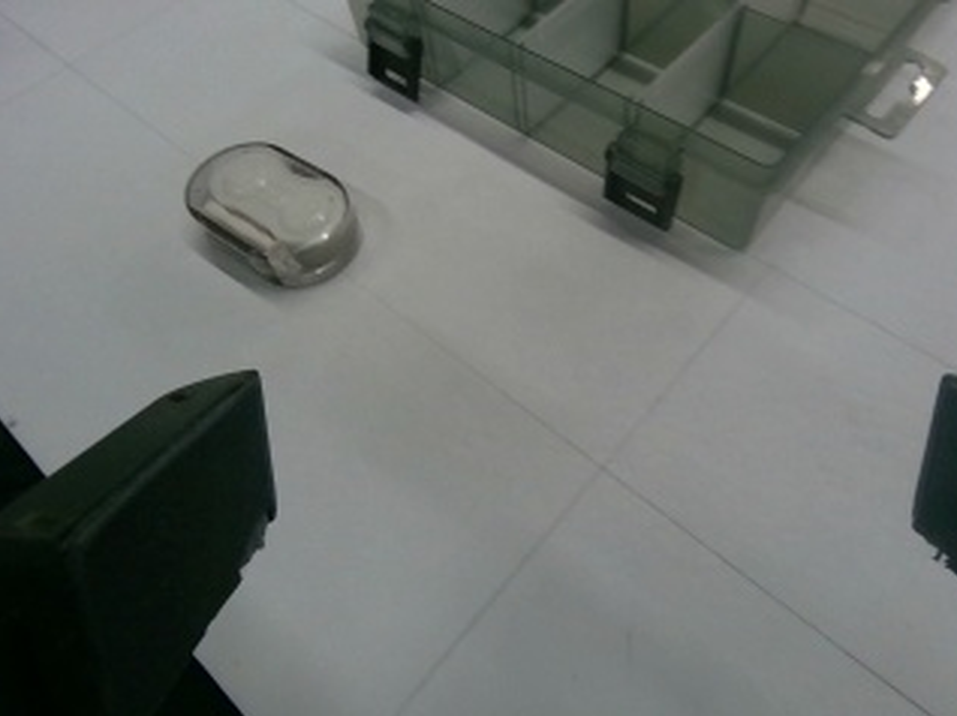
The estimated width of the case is forty-one millimetres.
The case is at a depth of two hundred twenty-two millimetres.
